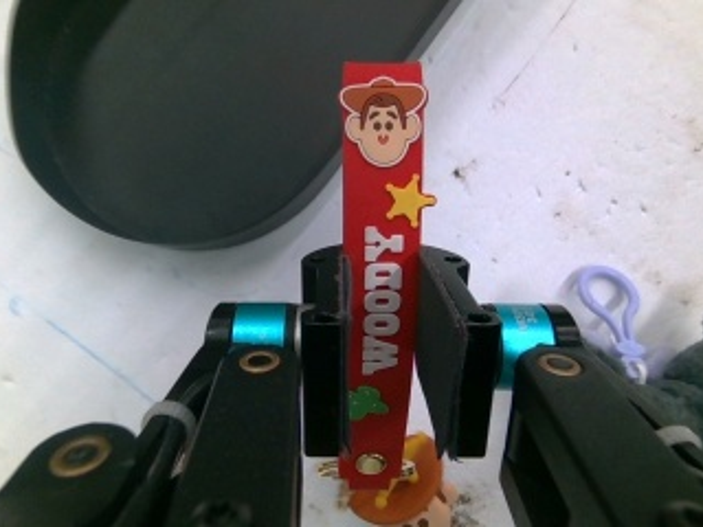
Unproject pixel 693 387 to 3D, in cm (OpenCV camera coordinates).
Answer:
(13.4, 4.9, 19.1)

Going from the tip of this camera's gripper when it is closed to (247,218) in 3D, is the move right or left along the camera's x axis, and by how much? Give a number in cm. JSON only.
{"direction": "left", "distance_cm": 5.4}

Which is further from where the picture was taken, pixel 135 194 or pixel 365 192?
pixel 135 194

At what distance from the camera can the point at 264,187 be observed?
0.222m

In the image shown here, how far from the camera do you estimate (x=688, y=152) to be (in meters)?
0.231

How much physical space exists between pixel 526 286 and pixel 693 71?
0.439ft

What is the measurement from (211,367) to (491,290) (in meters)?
0.170

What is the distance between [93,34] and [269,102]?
91mm

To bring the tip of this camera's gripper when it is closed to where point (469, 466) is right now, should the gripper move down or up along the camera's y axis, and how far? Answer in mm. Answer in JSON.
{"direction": "down", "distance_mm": 84}

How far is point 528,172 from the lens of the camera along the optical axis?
0.747 ft

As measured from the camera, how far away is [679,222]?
228mm

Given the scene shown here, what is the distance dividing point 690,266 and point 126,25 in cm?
29.1

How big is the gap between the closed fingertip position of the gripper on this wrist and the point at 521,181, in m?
0.143

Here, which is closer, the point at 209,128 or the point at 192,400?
the point at 192,400

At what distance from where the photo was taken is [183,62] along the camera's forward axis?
0.225 m

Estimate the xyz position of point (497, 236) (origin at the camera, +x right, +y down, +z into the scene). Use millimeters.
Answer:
(68, -13, 225)

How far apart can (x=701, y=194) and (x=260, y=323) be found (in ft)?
0.778

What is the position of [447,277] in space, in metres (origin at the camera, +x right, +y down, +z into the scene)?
(0.016, 0.002, 0.083)

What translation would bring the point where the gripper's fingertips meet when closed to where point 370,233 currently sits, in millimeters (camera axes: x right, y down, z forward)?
(-2, -13, -30)

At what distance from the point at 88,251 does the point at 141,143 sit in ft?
0.185

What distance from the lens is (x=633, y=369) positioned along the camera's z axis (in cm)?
20.4

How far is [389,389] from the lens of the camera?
91mm

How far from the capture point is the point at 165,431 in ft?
0.207

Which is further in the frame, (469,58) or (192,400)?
(469,58)

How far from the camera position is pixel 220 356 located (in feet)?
0.256
